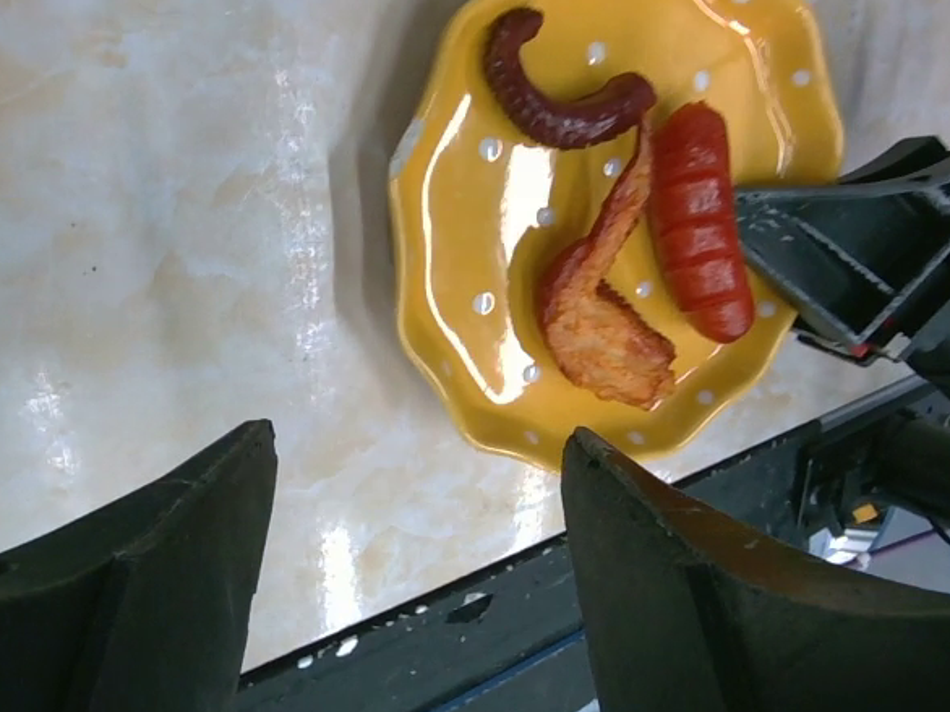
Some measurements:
Tell me the distance from the viewpoint to the red sausage near (694,227).
Roughly 24.6 cm.
For a two-finger grasp, how wide is the red sausage near (694,227)?
Roughly 2.9 cm.
Longest visible extent of the red sausage near (694,227)?
Roughly 8.6 cm.
Checking: how far is the dark curled sausage near (584,122) from my camera right now?
Roughly 23.0 cm.
Say the depth of the yellow plate.
Roughly 25.6 cm.
